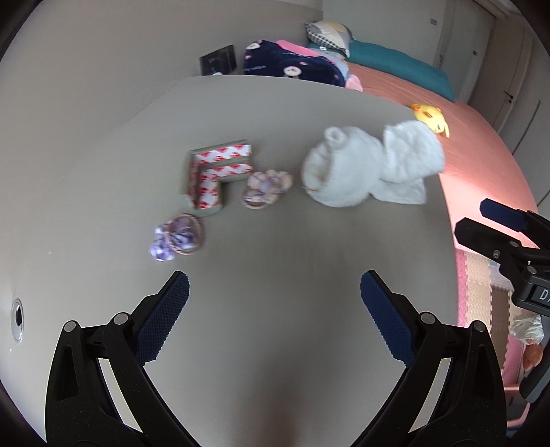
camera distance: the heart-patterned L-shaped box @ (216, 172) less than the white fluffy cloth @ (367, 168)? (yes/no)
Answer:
No.
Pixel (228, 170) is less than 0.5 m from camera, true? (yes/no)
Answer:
Yes.
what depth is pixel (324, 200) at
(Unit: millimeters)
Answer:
Approx. 157 mm.
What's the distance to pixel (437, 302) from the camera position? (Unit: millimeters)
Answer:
Approx. 127 mm.
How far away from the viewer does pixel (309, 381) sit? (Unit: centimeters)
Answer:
Approx. 10.4 cm.
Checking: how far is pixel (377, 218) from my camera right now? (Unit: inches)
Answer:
Approx. 6.7 in.
